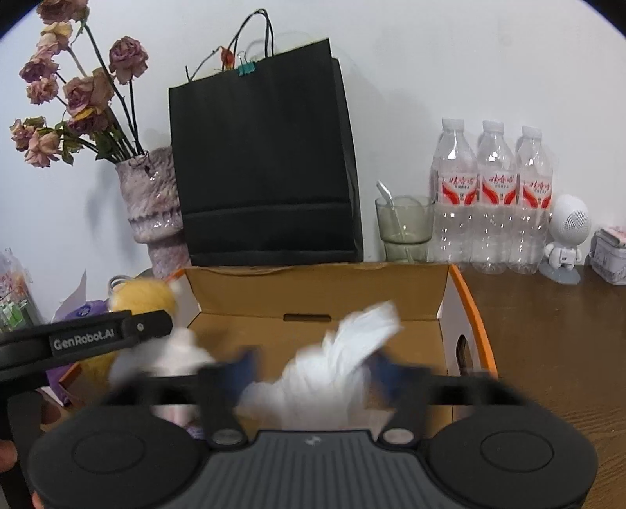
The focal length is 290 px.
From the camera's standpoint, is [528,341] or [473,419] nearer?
[473,419]

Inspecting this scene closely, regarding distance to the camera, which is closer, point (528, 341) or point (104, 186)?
point (528, 341)

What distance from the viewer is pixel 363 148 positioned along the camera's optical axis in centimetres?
40.5

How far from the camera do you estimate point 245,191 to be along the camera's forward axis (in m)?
0.37

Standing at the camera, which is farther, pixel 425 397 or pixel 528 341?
pixel 528 341

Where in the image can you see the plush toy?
[144, 301]

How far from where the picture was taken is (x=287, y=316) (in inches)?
14.02

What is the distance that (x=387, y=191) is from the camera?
1.407 ft

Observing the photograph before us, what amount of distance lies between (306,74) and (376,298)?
0.27 m

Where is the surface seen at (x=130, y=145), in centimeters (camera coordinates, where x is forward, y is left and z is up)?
(38.4, 31.2, 23.3)

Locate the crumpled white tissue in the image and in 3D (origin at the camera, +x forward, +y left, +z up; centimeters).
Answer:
(336, 364), at (12.6, -1.0, -3.6)

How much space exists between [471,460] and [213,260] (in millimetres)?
429

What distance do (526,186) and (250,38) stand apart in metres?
0.48

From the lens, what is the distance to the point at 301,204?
1.157 ft

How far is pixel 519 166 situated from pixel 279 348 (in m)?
0.41

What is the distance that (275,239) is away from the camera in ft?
1.27

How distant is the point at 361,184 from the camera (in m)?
0.43

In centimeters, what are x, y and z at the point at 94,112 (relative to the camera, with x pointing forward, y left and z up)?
(26.8, 30.6, 23.9)

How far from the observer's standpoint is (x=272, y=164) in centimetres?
34.1

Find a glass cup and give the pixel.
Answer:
(404,227)
